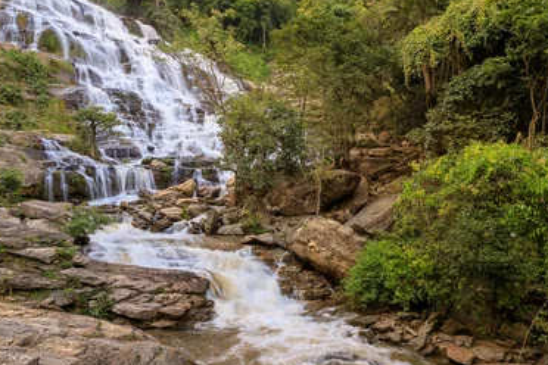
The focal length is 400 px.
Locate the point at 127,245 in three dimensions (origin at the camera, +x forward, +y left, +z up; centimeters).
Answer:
(1092, 397, -166)

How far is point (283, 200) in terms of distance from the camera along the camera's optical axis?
1545 centimetres

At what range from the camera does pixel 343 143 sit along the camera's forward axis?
16.2 metres

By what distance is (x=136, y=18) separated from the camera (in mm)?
35879

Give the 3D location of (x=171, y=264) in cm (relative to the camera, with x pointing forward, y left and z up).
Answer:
(1051, 266, -208)

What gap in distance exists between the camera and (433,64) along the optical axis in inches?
434

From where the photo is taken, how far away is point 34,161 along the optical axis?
51.2ft

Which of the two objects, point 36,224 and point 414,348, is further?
point 36,224

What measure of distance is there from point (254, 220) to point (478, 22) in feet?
29.5

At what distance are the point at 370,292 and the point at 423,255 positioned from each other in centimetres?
142

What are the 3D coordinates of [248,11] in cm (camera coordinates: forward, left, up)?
(4177, 280, 1869)

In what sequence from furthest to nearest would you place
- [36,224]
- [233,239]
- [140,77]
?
[140,77] > [233,239] > [36,224]

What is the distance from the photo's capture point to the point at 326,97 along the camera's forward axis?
47.9ft

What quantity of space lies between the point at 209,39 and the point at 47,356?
15625 millimetres

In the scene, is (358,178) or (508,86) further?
(358,178)

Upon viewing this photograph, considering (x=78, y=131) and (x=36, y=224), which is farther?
(x=78, y=131)

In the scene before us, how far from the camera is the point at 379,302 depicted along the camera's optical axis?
29.6ft

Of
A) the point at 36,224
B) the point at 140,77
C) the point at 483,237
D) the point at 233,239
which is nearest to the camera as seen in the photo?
the point at 483,237

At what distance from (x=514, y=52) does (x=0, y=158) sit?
17110 mm

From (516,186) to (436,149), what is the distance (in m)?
5.95

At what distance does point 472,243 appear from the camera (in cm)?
705

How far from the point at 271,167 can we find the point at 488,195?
897 centimetres

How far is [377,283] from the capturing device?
29.1 ft
